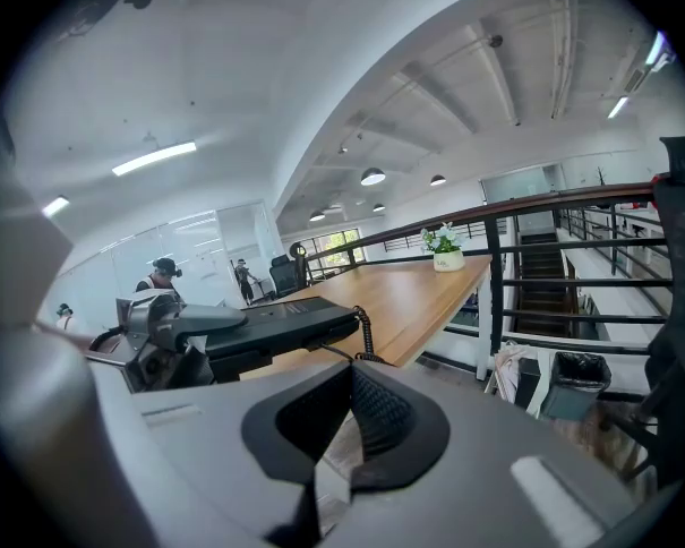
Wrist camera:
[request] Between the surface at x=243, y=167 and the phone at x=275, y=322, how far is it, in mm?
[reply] around 3715 millimeters
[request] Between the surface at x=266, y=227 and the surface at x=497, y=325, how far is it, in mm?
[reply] around 3681 millimeters
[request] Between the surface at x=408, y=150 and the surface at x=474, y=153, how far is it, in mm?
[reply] around 1943 millimeters
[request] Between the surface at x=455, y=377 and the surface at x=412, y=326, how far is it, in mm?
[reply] around 933 millimeters
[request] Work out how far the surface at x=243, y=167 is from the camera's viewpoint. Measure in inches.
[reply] around 107.0 inches
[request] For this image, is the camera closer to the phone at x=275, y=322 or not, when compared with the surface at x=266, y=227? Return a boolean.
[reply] true
